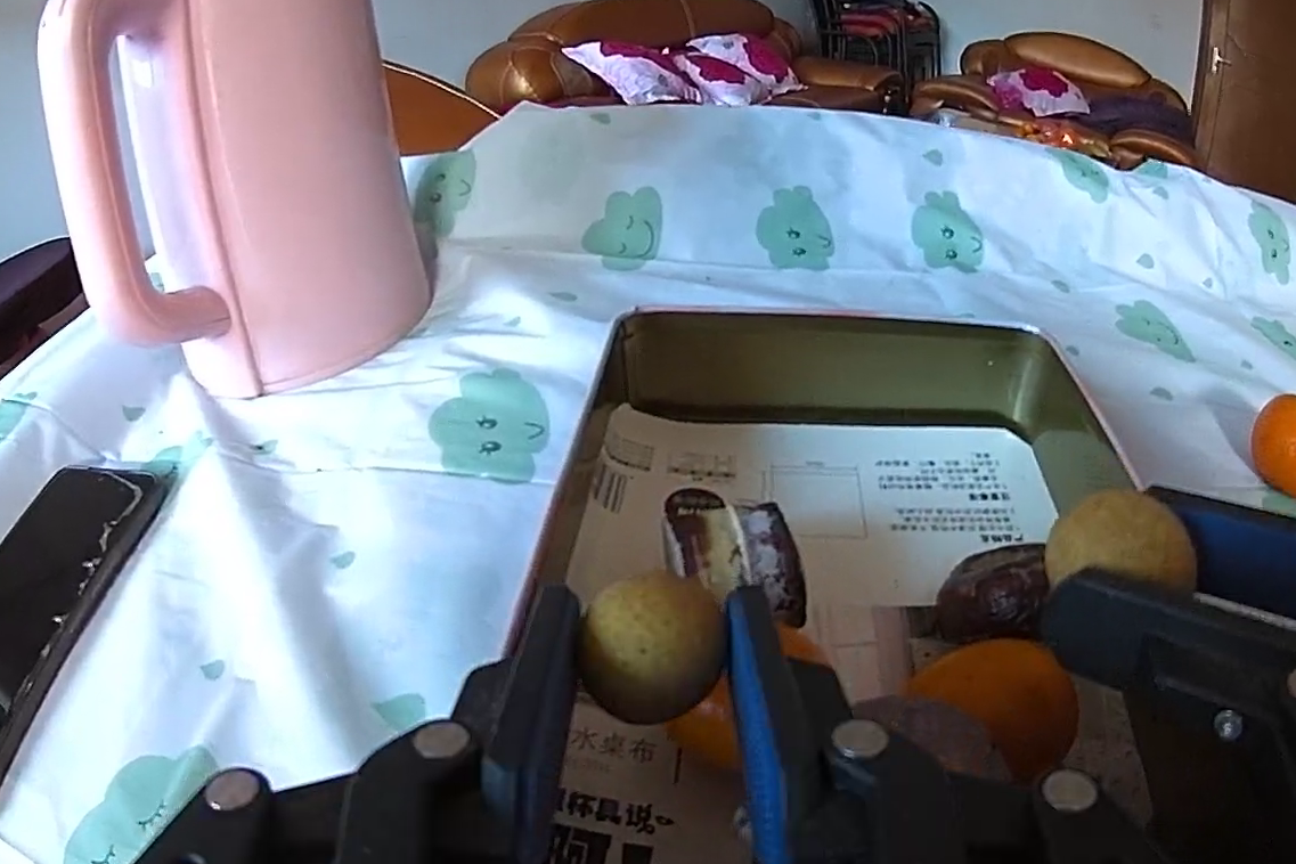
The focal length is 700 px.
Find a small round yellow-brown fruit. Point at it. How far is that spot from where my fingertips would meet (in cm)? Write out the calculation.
Where the fingertips would meet: pixel (650, 614), depth ≈ 13.1 cm
Small round yellow-brown fruit: pixel (649, 648), depth ≈ 10.5 cm
Forward = object depth - fingertip depth = 10.5 - 13.1 = -2.6 cm
Right of the fingertips ≈ 0.0 cm
Down from the fingertips ≈ -0.1 cm
Distance = sqrt(forward^2 + right^2 + down^2) = sqrt((-2.6)^2 + 0.0^2 + (-0.1)^2) = 2.6 cm
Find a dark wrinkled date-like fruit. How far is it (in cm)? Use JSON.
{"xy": [997, 591], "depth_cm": 14.2}
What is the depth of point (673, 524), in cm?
16.4
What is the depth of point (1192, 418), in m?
0.241
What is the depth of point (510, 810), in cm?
7.0
